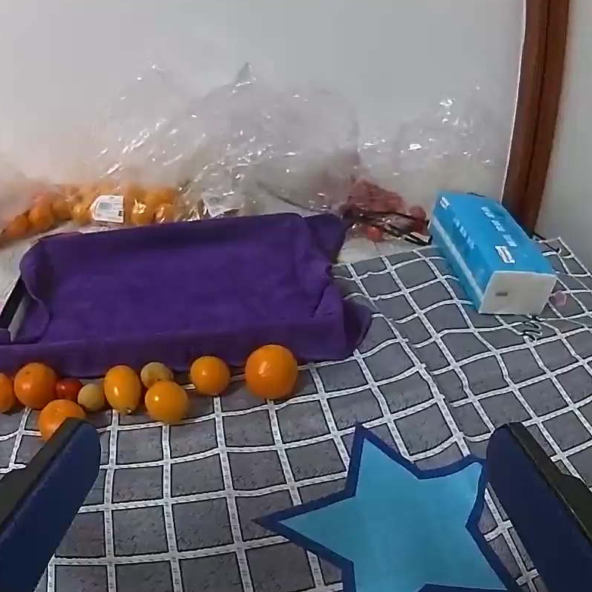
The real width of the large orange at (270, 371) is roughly 0.04 m.
